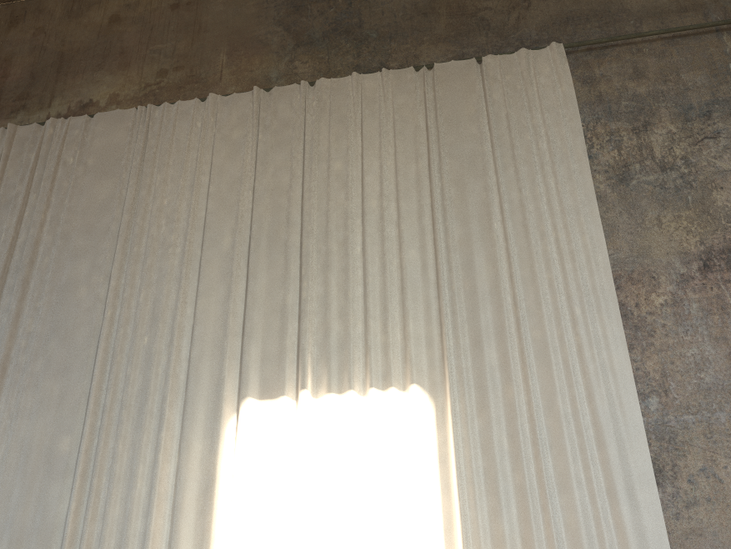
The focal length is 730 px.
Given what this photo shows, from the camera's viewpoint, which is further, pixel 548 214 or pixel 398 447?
pixel 548 214

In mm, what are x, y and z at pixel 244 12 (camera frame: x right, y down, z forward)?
(-1642, -3496, 10533)

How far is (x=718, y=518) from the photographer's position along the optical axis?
5718 mm

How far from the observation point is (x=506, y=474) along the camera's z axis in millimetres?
6041

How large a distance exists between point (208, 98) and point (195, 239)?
213 centimetres

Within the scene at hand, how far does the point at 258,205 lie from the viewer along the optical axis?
8220mm

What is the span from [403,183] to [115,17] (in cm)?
558

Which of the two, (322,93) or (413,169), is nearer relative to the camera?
(413,169)

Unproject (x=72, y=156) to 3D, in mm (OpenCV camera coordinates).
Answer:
(-3572, -1420, 9198)

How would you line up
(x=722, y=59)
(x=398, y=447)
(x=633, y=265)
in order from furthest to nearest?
(x=722, y=59), (x=633, y=265), (x=398, y=447)

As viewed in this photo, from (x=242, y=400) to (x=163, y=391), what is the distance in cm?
85

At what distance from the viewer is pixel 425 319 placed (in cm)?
708

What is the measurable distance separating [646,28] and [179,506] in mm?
7469

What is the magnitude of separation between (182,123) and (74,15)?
3368mm

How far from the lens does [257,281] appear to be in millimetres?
7609

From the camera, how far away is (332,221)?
7.92 metres

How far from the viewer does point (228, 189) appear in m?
8.47

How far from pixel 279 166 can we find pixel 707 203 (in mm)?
4518

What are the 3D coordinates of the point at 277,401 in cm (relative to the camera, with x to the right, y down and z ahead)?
(-82, 119, 678)

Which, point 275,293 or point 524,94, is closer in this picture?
point 275,293

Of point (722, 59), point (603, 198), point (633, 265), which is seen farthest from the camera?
point (722, 59)

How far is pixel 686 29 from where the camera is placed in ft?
29.0

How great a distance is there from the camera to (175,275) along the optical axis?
7914 millimetres
